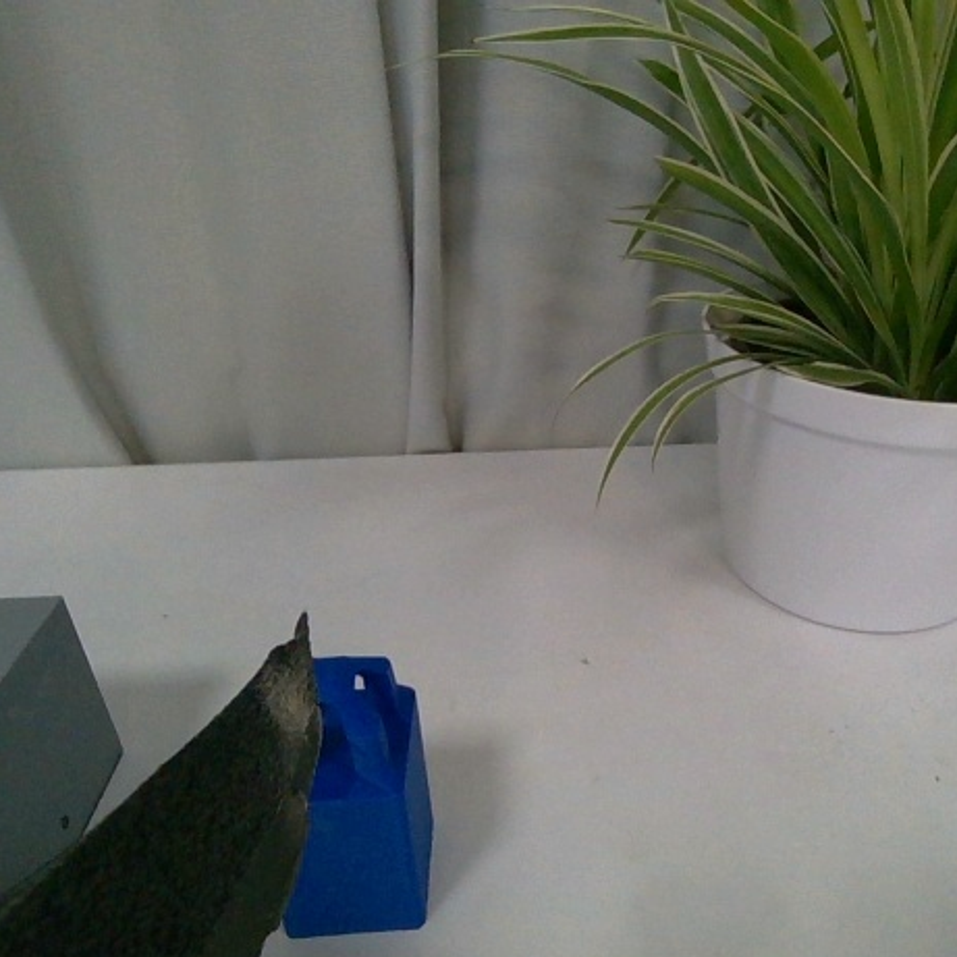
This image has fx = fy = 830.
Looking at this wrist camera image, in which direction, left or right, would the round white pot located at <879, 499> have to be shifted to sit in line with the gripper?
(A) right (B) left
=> B
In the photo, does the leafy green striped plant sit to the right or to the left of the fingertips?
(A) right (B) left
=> A
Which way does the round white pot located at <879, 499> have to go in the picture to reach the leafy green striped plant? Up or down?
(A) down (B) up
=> B
